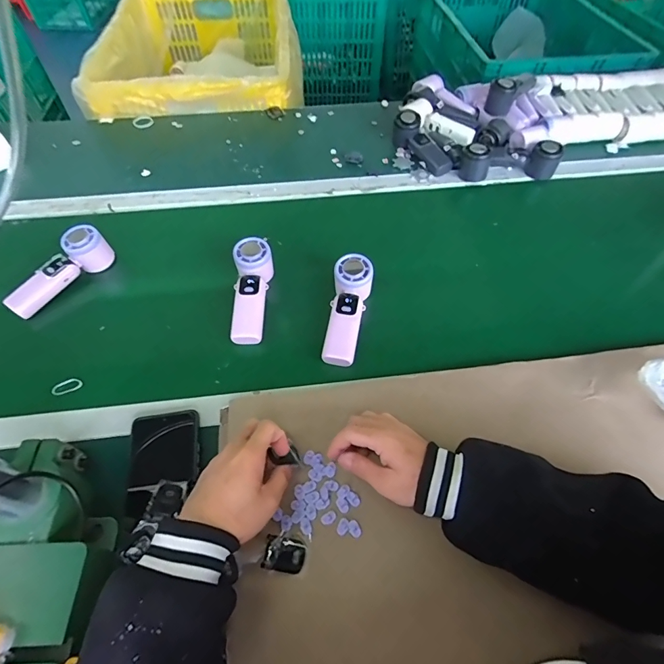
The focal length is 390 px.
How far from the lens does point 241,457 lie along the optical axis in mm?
368

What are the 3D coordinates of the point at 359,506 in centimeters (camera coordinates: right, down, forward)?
(3.0, 18.8, 42.2)

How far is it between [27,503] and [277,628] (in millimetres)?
265

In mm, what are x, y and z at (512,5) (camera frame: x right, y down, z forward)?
(615, -1116, 1337)

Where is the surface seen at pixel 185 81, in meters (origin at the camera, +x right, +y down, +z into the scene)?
(-0.311, -0.533, 0.832)

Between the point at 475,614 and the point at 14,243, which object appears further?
the point at 14,243

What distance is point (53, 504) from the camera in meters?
0.38

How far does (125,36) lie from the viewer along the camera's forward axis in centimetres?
105.3

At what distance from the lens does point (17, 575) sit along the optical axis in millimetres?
344

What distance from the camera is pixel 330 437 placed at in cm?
48.2

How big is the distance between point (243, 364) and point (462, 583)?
1.184 feet

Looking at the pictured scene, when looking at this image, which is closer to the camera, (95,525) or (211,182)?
(95,525)

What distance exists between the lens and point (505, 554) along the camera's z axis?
14.66 inches

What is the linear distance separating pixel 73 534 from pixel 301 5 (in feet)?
5.07

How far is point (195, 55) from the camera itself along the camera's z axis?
1332mm

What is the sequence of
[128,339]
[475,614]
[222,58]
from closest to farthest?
[475,614] < [128,339] < [222,58]

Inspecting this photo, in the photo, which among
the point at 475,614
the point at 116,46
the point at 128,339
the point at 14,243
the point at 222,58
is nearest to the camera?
the point at 475,614

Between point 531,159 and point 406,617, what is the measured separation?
766mm

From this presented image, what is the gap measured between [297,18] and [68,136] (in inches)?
35.39

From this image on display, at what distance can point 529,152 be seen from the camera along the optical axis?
29.31 inches

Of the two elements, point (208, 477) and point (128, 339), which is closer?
point (208, 477)

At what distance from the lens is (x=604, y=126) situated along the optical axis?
81.9 cm

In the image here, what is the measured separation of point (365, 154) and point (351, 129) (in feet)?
0.33
